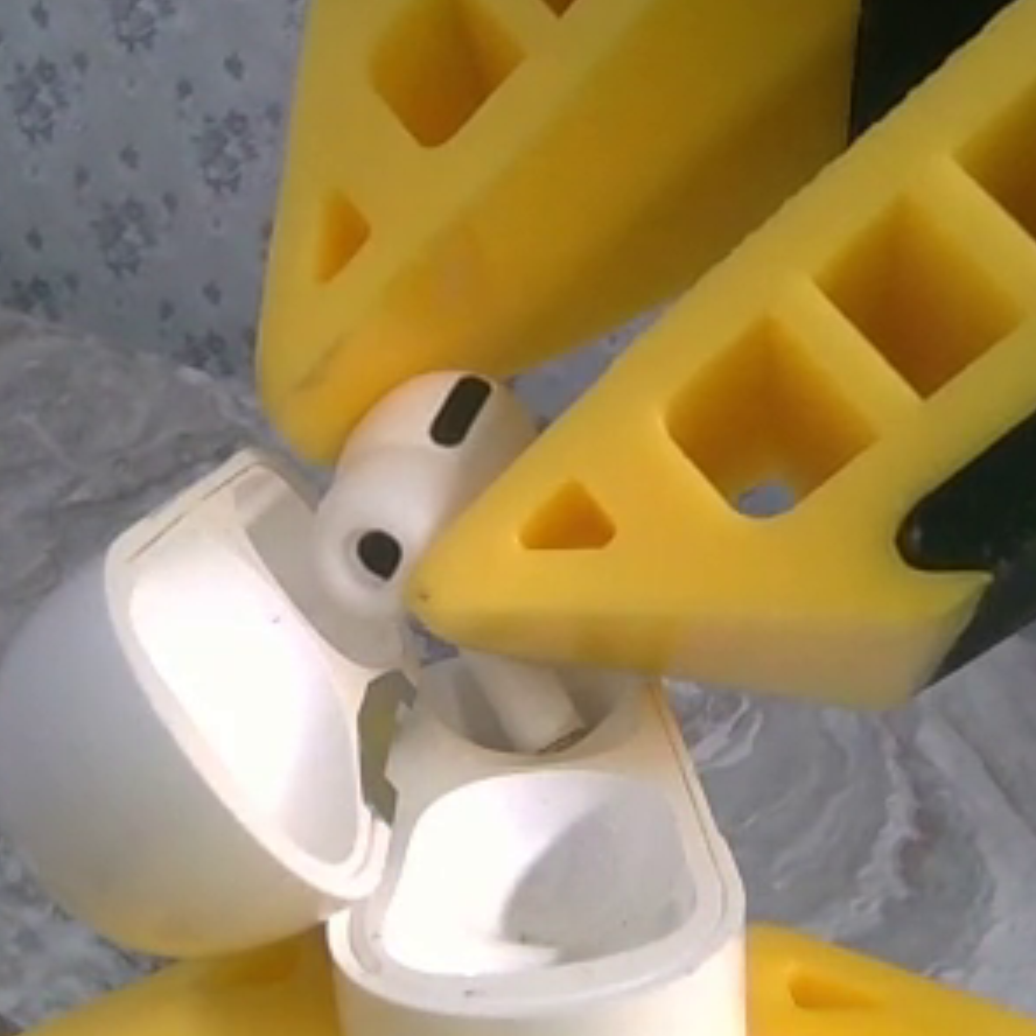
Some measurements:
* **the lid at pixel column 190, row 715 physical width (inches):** 0.8
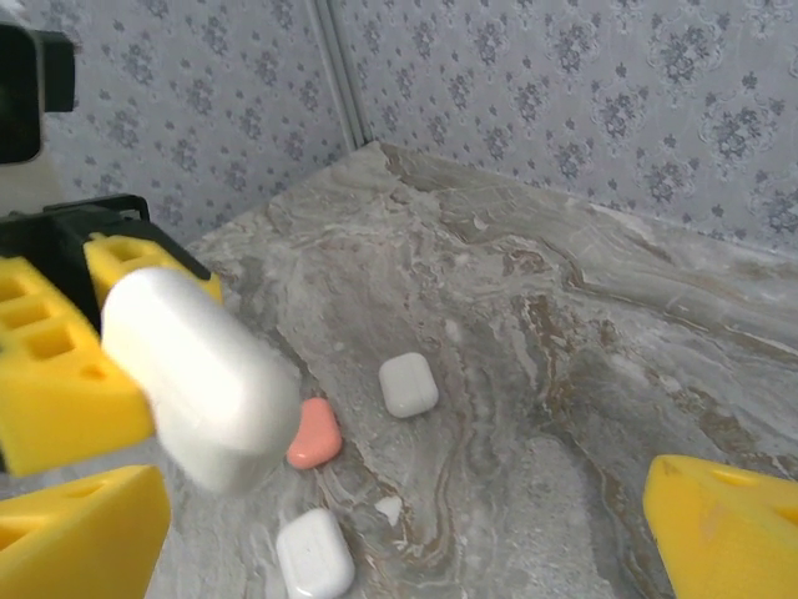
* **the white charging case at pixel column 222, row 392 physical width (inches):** 1.2
